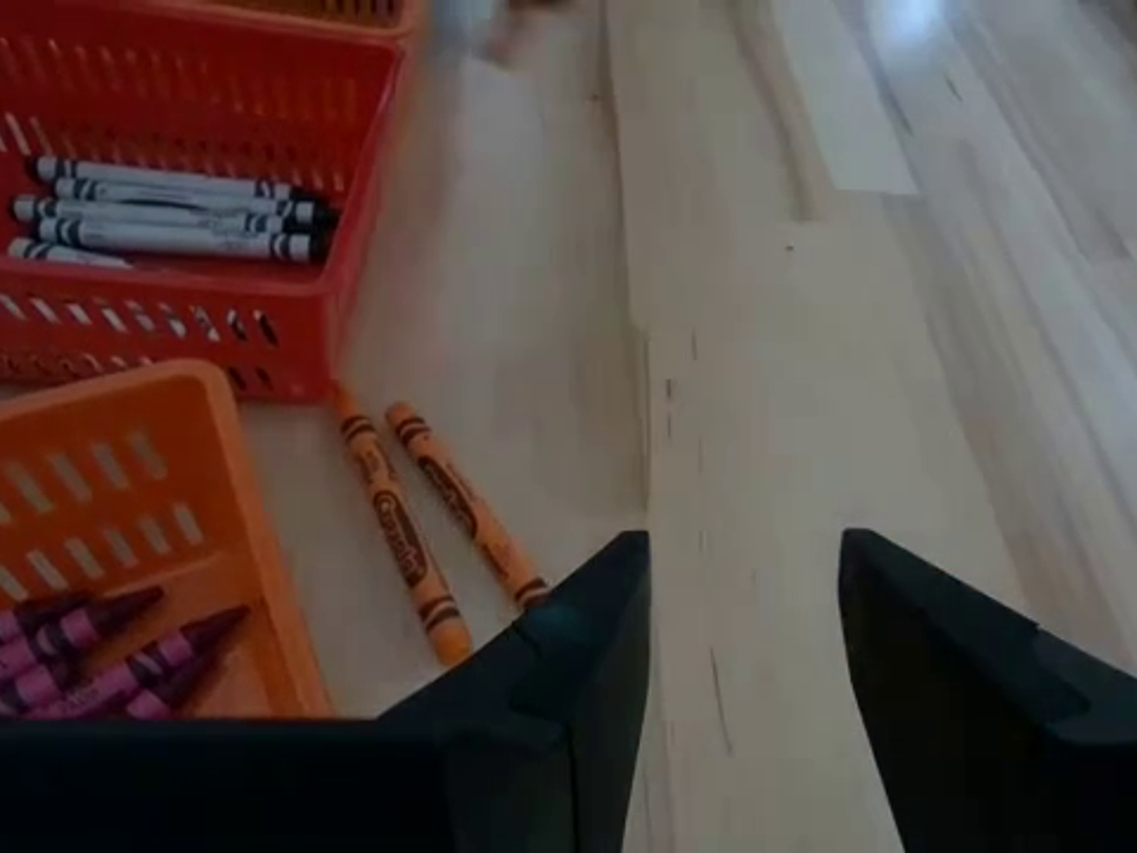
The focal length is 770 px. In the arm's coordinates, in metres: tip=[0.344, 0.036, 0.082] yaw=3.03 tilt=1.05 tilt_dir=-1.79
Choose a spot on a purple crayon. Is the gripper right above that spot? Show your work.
Purple crayon: at (164, 655)
Going straight down, the gripper lands at: (640, 755)
Error right in the image ~ -0.107 m
Error up in the image ~ 0.013 m
Image right, in the arm's axes = (cos(yaw), sin(yaw)) = (cos(3.03), sin(3.03)) = (-0.994, 0.111)
Image up, in the arm's axes = (-sin(yaw), cos(yaw)) = (-0.111, -0.994)
Move = error right * image right + error up * image up = -0.107 * (-0.994, 0.111) + 0.013 * (-0.111, -0.994) = (0.105, -0.025) m
New position = tip + move = (0.344, 0.036) + (0.105, -0.025) = (0.449, 0.011) m
Length of the move = sqrt(0.105**2 + (-0.025)**2) = 0.108 m
Lined up (within 0.02 m)? 0.108 >= 0.02, so no
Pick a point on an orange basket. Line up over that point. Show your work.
Orange basket: at (79, 484)
Going straight down, the gripper lands at: (640, 755)
Error right in the image ~ -0.125 m
Error up in the image ~ 0.037 m
Image right, in the arm's axes = (cos(yaw), sin(yaw)) = (cos(3.03), sin(3.03)) = (-0.994, 0.111)
Image up, in the arm's axes = (-sin(yaw), cos(yaw)) = (-0.111, -0.994)
Move = error right * image right + error up * image up = -0.125 * (-0.994, 0.111) + 0.037 * (-0.111, -0.994) = (0.120, -0.051) m
New position = tip + move = (0.344, 0.036) + (0.120, -0.051) = (0.464, -0.015) m
Length of the move = sqrt(0.120**2 + (-0.051)**2) = 0.130 m
Lined up to begin with (within 0.02 m)? 0.130 >= 0.02, so no
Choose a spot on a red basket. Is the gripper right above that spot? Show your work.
Red basket: at (95, 81)
Going straight down, the gripper lands at: (640, 755)
Error right in the image ~ -0.182 m
Error up in the image ~ 0.181 m
Image right, in the arm's axes = (cos(yaw), sin(yaw)) = (cos(3.03), sin(3.03)) = (-0.994, 0.111)
Image up, in the arm's axes = (-sin(yaw), cos(yaw)) = (-0.111, -0.994)
Move = error right * image right + error up * image up = -0.182 * (-0.994, 0.111) + 0.181 * (-0.111, -0.994) = (0.161, -0.200) m
New position = tip + move = (0.344, 0.036) + (0.161, -0.200) = (0.505, -0.164) m
Length of the move = sqrt(0.161**2 + (-0.200)**2) = 0.257 m
Lined up (within 0.02 m)? 0.257 >= 0.02, so no
